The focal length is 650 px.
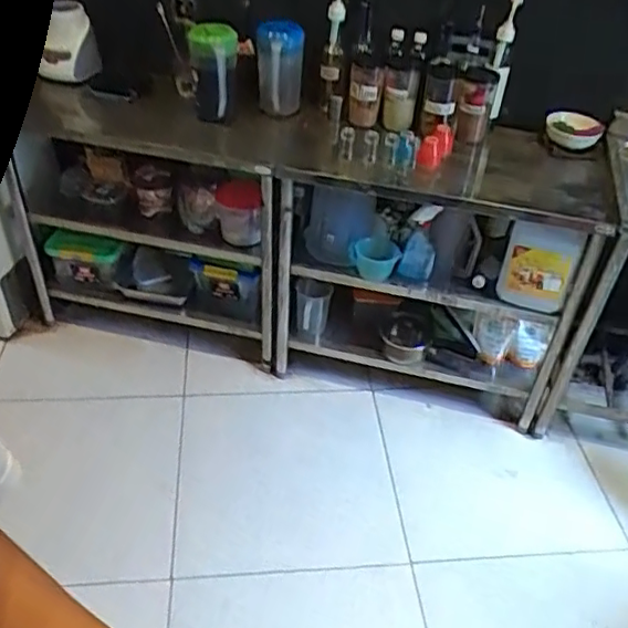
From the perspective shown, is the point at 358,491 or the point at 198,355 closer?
the point at 358,491

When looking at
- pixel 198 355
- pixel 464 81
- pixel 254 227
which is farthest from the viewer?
pixel 198 355

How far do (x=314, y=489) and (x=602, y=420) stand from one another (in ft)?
2.933

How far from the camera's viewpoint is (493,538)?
170.0 centimetres

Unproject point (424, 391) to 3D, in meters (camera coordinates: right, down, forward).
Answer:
(0.340, 0.241, 2.000)

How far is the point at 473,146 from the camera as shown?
5.231ft

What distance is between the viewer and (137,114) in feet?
5.640

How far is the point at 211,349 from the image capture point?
6.823 ft

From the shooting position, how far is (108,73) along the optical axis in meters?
1.744

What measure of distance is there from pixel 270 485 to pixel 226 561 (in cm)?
25.5

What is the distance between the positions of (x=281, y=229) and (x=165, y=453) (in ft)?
2.530

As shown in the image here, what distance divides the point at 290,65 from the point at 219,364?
0.983 meters

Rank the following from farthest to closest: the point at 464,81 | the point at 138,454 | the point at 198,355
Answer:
the point at 198,355
the point at 138,454
the point at 464,81

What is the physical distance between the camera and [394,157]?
1.526 m

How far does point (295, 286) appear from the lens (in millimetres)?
1866

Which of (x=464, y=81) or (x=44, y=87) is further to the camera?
(x=44, y=87)

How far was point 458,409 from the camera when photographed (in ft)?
6.483

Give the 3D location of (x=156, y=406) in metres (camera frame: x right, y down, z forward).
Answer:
(-0.485, 0.284, 1.995)

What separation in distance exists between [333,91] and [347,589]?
128.5 centimetres

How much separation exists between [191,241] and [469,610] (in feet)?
3.977

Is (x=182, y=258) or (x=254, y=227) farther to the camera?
(x=182, y=258)

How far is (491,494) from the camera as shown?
180.9cm

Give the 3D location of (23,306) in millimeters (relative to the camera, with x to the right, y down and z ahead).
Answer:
(-911, -23, 2034)
